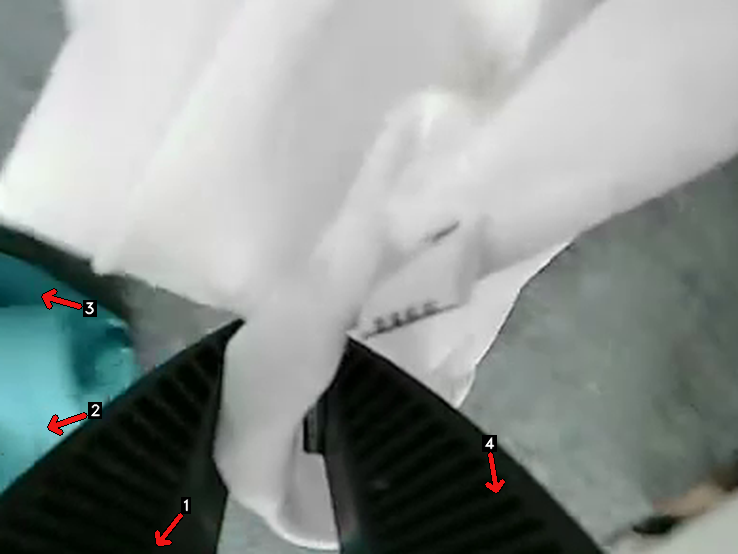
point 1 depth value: 8.8 cm
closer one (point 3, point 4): point 4
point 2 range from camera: 19.6 cm
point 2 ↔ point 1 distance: 12.0 cm
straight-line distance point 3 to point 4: 14.5 cm
